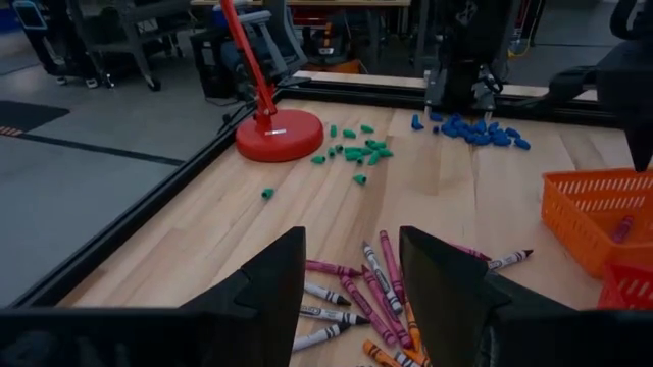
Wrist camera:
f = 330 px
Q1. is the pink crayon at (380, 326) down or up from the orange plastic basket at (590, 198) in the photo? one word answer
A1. down

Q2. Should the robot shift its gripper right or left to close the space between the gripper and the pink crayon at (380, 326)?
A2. right

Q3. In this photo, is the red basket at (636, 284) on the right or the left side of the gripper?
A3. right

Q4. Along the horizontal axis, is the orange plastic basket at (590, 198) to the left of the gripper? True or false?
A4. False.

